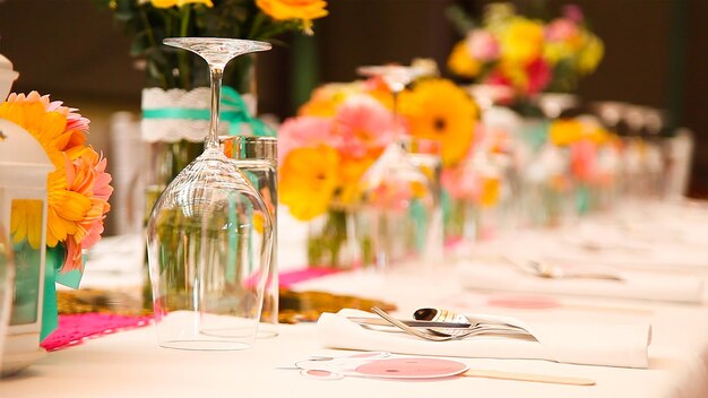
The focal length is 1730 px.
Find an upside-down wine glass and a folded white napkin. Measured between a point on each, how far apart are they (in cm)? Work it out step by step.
Upside-down wine glass: pixel (210, 234), depth ≈ 117.3 cm
Folded white napkin: pixel (502, 347), depth ≈ 114.7 cm
Gap across the image ≈ 20.9 cm
Depth gap = 117.3 − 114.7 = 2.6 cm
Total distance = √(gap across the image² + depth gap²) = √(20.9² + 2.6²) = 21.1 cm
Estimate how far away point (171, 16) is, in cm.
140.0
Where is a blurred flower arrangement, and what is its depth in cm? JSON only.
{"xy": [357, 146], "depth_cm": 171.3}
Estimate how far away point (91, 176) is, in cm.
111.5
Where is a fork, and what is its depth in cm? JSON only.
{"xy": [445, 335], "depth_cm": 118.1}
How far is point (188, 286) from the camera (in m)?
1.180
